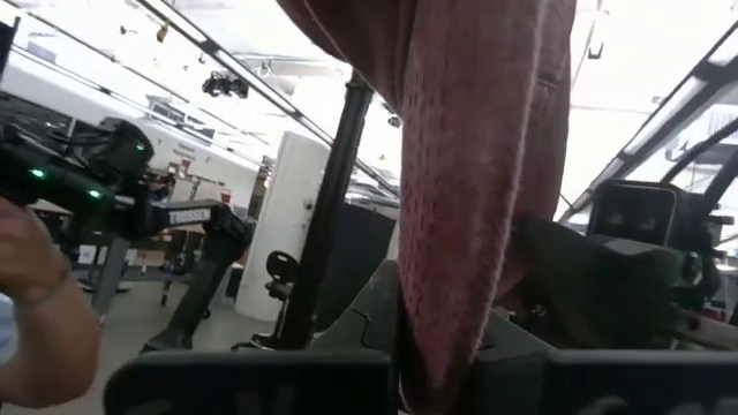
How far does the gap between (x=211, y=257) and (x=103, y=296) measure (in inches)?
120.86

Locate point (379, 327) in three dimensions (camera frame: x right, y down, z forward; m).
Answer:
(0.002, 0.021, 0.066)

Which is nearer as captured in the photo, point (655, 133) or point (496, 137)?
point (496, 137)

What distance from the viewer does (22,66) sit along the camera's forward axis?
4.263 m

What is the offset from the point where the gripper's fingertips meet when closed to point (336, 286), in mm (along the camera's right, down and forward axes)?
(-384, 830, 4025)

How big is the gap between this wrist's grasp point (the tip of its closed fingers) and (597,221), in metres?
0.185

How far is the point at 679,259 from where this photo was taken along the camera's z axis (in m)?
0.174

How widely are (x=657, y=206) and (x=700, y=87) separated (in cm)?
214.3

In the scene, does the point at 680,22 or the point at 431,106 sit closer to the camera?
the point at 431,106

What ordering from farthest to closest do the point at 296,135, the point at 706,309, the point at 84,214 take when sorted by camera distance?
the point at 296,135, the point at 84,214, the point at 706,309

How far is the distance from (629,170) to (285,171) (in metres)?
3.350

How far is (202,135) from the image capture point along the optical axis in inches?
184.45

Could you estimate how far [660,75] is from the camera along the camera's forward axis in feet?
8.900

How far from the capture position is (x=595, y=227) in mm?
237

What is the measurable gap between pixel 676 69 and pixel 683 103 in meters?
0.972

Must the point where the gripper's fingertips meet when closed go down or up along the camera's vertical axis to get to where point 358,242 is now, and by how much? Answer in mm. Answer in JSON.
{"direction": "down", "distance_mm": 375}

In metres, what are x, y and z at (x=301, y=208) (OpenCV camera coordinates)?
(-0.813, -0.016, 4.458)

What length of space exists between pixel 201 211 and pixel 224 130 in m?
4.567

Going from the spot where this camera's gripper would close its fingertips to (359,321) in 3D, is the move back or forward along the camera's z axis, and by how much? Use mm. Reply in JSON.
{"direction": "back", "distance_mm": 40}

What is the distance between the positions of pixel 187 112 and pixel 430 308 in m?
5.372

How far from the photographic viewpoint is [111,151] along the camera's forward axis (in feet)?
1.304

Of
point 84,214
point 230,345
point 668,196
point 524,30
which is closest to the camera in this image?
point 524,30

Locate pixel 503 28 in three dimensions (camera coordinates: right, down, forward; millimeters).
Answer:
(19, -26, 54)

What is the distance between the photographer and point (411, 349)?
74 millimetres

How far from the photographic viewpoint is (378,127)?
4.679 meters

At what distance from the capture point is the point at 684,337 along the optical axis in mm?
164

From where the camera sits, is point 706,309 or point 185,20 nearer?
point 706,309
